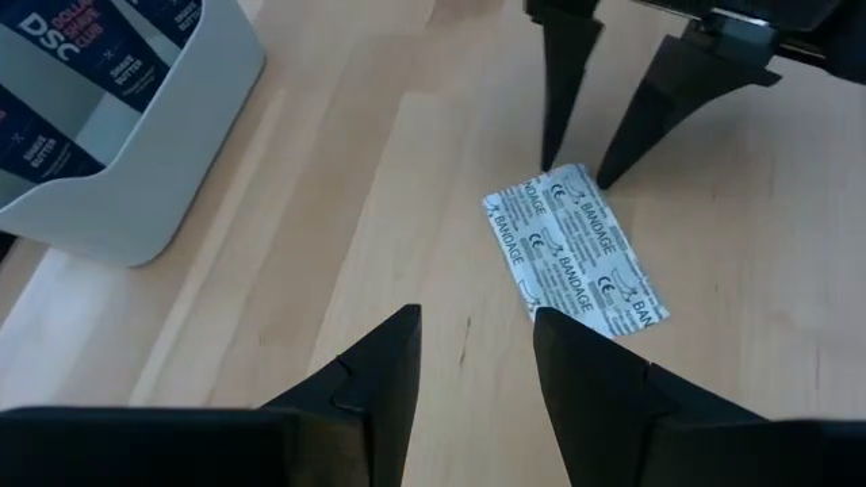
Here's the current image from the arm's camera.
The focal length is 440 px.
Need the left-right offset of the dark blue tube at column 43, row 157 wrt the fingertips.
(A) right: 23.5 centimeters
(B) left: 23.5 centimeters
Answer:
(B)
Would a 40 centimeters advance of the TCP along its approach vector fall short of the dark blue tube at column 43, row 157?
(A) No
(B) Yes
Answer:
(A)
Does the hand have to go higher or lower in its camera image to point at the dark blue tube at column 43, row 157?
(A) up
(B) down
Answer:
(A)
